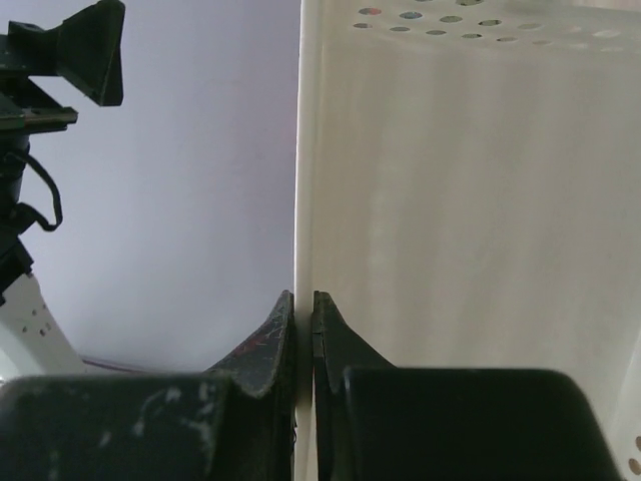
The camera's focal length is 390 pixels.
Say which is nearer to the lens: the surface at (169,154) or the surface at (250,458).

The surface at (250,458).

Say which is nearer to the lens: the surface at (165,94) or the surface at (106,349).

The surface at (165,94).

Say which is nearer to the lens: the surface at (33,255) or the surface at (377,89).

The surface at (377,89).

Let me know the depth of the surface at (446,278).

Roughly 0.212 metres.

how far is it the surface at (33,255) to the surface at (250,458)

Roughly 0.832 metres.

